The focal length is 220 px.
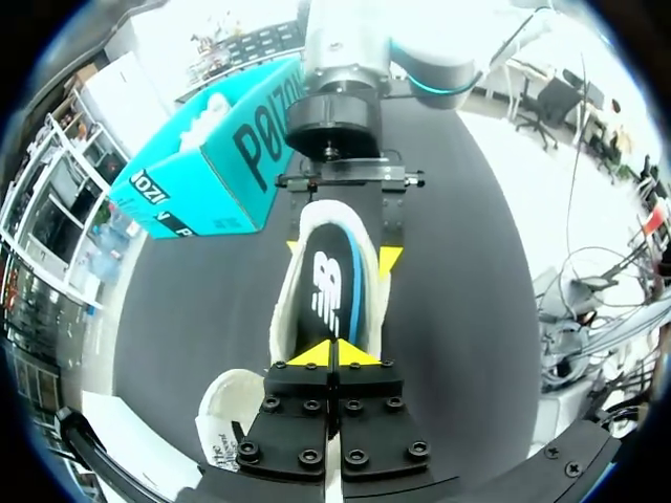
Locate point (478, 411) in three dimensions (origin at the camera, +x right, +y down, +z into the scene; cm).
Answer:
(15.1, 16.4, 15.4)

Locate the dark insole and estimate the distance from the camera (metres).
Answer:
(326, 299), 0.133 metres

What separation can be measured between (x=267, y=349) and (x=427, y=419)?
0.618ft

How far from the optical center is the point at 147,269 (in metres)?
0.316

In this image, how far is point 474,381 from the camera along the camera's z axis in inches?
6.78

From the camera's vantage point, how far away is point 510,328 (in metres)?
0.188

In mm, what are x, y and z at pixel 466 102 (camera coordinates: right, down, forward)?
(1564, -1859, 1823)

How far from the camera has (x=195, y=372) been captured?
0.219m

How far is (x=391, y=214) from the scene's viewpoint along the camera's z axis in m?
0.191

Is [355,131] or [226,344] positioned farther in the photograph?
[226,344]

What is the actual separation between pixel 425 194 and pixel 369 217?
0.093 meters

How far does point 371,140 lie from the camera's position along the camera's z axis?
0.468ft

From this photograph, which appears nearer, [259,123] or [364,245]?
[364,245]

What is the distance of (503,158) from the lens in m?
1.329

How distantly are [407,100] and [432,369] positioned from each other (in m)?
0.591

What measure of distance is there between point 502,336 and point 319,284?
21.9 cm

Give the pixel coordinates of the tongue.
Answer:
[226,418]

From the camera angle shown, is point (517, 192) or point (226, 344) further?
point (517, 192)

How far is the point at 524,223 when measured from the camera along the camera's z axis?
3.428 feet
